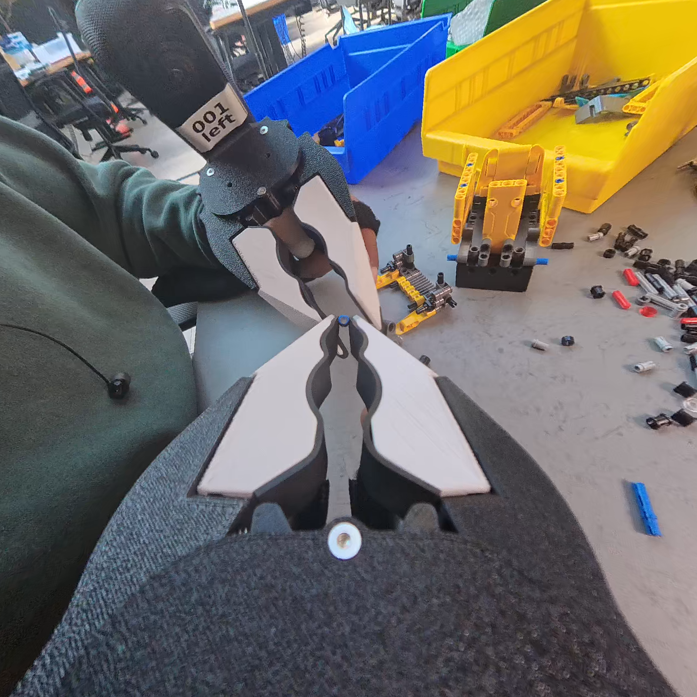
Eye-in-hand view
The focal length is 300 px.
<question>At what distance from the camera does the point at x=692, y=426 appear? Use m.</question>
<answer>It's about 0.169 meters away.</answer>
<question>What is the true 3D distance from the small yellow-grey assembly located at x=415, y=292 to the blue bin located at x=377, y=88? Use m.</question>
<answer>0.289 meters</answer>
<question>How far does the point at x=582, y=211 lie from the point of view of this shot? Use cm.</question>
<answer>Its depth is about 28.0 centimeters.</answer>
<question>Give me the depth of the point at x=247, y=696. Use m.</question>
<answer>About 0.037 meters from the camera.</answer>
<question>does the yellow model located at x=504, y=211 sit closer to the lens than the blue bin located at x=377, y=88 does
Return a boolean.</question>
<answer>true</answer>
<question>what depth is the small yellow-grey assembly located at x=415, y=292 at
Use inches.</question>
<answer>About 10.6 inches from the camera.</answer>
